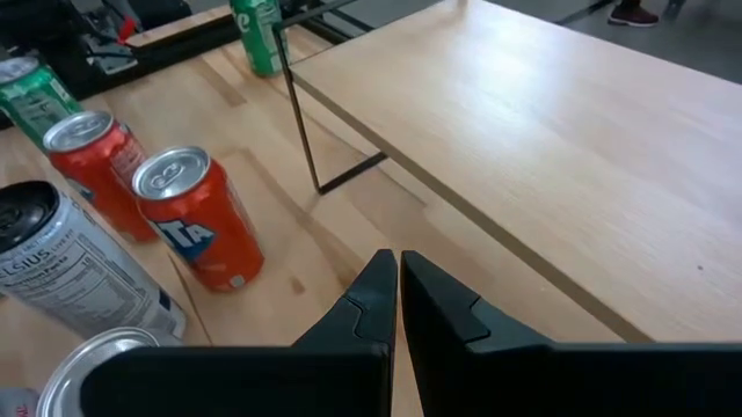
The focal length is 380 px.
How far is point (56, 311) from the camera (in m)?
0.215
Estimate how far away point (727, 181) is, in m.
0.174
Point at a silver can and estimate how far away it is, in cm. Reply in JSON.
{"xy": [122, 339], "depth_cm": 16.6}
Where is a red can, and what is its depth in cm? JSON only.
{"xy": [96, 152], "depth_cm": 29.2}
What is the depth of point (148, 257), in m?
0.329
